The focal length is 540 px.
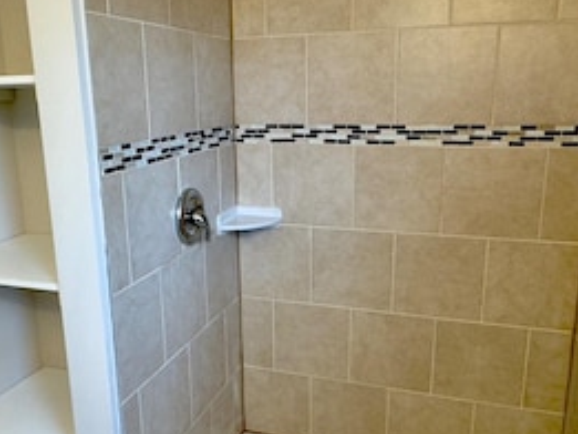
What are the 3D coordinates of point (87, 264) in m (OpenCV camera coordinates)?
(-0.47, 0.11, 1.22)

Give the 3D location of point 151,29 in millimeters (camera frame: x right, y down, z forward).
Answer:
(-356, -474, 1372)

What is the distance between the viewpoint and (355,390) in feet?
6.67

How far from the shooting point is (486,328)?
185 cm

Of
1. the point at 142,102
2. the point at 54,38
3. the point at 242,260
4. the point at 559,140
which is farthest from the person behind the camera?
the point at 242,260

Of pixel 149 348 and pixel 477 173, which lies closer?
pixel 149 348

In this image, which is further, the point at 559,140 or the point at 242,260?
the point at 242,260

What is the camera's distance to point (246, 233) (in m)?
2.00

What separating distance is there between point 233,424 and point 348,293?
0.70 metres

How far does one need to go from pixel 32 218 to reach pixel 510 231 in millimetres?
1587

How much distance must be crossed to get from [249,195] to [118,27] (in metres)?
0.85

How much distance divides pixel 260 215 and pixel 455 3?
911 millimetres

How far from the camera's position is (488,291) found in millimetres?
1824

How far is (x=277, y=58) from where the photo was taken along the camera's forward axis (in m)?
1.84

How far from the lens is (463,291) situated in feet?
6.06

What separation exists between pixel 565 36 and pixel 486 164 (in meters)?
0.42

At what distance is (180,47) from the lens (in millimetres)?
1515

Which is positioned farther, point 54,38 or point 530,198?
point 530,198

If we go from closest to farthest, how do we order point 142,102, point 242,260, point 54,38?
point 54,38
point 142,102
point 242,260

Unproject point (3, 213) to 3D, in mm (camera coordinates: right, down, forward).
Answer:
(-926, -7, 1684)

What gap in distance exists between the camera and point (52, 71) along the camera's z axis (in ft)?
3.72

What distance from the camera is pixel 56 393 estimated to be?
172 cm

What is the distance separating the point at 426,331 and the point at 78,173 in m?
1.30
